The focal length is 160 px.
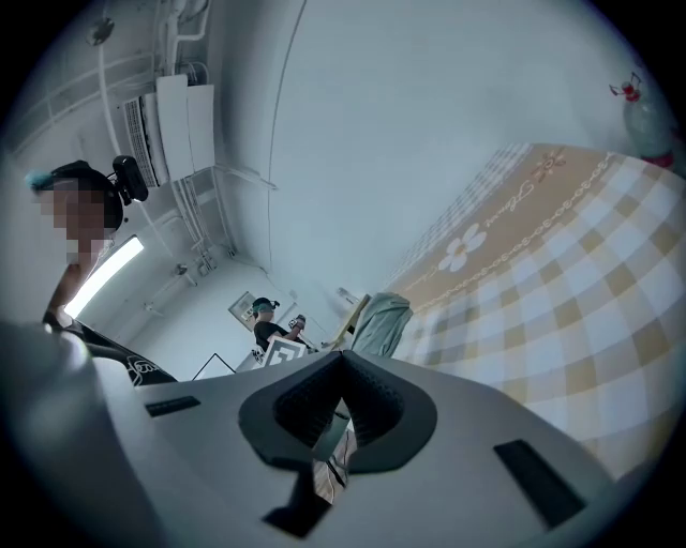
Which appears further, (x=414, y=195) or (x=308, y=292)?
(x=308, y=292)

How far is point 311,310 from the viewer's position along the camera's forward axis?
284.8 cm

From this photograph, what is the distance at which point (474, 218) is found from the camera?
0.417 m

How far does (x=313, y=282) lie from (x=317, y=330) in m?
1.058

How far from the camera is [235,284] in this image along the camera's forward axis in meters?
2.599

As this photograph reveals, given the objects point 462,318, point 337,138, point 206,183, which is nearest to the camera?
point 462,318

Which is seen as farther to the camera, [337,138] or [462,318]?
[337,138]

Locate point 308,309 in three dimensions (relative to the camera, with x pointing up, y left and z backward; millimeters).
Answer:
(-685, 629, -2887)

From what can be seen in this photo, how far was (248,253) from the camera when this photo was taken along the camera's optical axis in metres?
2.754

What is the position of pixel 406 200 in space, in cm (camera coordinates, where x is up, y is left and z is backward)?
(44.1, -39.4, -90.3)

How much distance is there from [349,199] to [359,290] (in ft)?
3.195

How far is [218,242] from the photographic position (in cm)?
242.4

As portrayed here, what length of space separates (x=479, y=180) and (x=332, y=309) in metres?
2.212

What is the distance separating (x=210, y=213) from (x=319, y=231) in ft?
6.362

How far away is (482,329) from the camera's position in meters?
0.194

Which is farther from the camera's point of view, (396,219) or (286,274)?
(286,274)

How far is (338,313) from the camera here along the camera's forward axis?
7.711 feet

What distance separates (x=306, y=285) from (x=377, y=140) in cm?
194.7

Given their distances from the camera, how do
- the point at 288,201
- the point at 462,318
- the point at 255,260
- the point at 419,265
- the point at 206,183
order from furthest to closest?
the point at 255,260 > the point at 206,183 > the point at 288,201 > the point at 419,265 > the point at 462,318

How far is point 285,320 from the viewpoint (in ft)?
8.692

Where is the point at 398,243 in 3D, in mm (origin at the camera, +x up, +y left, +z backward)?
(213, -406, -1131)

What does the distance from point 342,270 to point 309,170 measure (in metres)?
0.981

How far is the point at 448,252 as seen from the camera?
0.473 m
